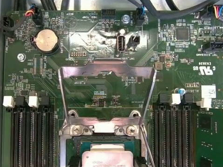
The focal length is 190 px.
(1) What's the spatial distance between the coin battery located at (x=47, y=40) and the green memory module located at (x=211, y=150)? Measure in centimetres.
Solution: 16.0
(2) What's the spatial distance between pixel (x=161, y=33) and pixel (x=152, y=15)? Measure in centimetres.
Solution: 1.8
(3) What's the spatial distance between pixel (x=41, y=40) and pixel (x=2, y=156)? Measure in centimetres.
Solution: 10.8
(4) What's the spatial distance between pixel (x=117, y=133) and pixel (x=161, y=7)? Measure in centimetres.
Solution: 13.1
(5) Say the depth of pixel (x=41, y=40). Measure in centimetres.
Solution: 15.9
